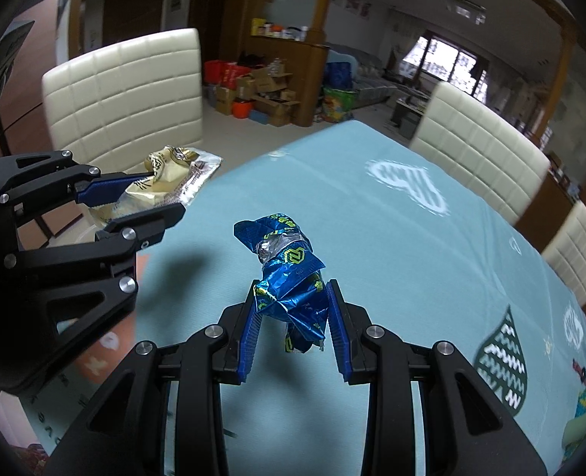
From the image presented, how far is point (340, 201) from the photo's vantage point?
0.30m

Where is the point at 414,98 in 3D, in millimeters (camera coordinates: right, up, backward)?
(2207, 2526, -3320)

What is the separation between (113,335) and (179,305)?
72 mm

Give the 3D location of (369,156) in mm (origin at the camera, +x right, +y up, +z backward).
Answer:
(144, 152, -406)

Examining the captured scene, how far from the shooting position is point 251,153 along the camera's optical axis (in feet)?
5.63

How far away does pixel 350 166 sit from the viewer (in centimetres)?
36.7

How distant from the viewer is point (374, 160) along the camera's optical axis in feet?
1.31

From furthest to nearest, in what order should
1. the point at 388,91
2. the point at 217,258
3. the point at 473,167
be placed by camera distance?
the point at 388,91, the point at 473,167, the point at 217,258

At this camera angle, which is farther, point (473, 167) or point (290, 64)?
point (290, 64)

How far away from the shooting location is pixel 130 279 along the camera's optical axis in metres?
0.08

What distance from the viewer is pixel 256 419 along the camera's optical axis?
135 mm

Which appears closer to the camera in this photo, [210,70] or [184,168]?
[184,168]

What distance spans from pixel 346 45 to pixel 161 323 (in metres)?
4.63

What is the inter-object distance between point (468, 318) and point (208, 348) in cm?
28.9

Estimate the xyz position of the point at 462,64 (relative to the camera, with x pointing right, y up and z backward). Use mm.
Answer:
(3753, 3801, -3043)

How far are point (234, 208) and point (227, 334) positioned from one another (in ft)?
0.67

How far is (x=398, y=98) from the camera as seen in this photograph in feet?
11.51

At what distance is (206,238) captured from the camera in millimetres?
231

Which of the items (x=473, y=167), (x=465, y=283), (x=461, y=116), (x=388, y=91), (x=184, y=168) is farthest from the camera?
(x=388, y=91)

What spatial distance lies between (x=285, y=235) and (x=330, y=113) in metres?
2.58

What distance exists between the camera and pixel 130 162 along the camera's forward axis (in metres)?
0.46

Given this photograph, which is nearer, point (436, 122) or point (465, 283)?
point (465, 283)

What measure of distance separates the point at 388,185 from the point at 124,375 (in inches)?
15.34
